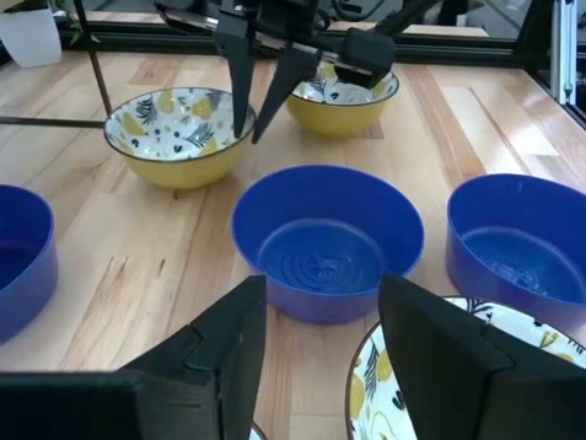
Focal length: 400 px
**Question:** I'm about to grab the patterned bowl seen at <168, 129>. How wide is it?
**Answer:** I'd put it at 11.1 centimeters.

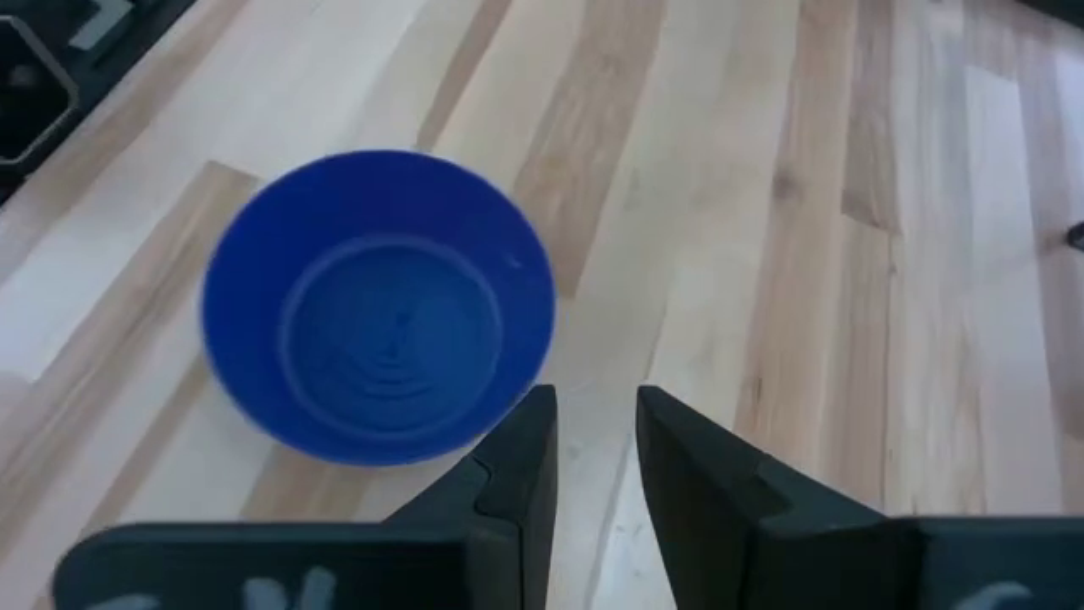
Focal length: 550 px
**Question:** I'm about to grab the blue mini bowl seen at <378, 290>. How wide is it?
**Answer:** I'd put it at 11.7 centimeters.

